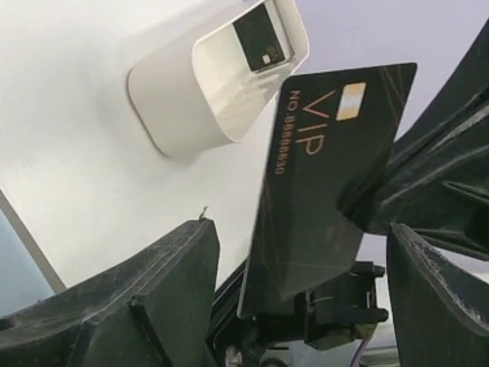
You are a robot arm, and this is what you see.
Prompt: If you faced the camera, which of your ears, left or right, would be nearer to the black VIP card at (330,168)?
Response: left

Prompt: Which side of the image centre has room free of the black VIP card at (330,168), left or right?
Response: left

